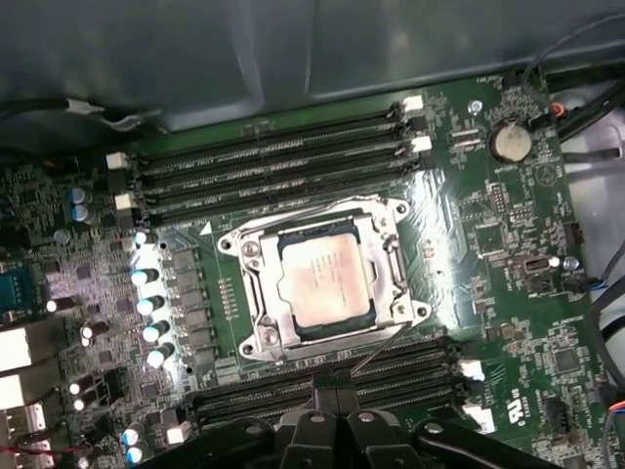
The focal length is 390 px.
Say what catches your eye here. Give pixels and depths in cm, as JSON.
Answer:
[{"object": "round silver coin battery", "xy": [508, 144], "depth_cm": 20.5}]

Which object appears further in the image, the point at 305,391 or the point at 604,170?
the point at 604,170

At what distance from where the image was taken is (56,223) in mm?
198

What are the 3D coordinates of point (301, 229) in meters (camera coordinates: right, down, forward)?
(-0.005, -0.005, 0.198)

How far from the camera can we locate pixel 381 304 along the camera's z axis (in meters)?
0.20

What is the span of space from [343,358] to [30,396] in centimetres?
14.8

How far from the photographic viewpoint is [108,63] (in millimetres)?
132

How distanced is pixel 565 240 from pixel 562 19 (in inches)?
4.39

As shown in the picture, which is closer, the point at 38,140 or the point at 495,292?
the point at 38,140

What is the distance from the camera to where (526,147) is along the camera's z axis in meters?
0.21

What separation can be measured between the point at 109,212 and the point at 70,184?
0.082 feet

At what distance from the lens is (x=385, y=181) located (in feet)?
0.67

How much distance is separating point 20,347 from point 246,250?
0.353 feet

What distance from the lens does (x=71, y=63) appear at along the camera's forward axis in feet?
0.42

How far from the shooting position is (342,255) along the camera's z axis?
19.8 centimetres

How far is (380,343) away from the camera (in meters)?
0.20

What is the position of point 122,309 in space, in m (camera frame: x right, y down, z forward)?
(-0.097, 0.036, 0.199)

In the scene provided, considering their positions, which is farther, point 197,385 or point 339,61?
point 197,385
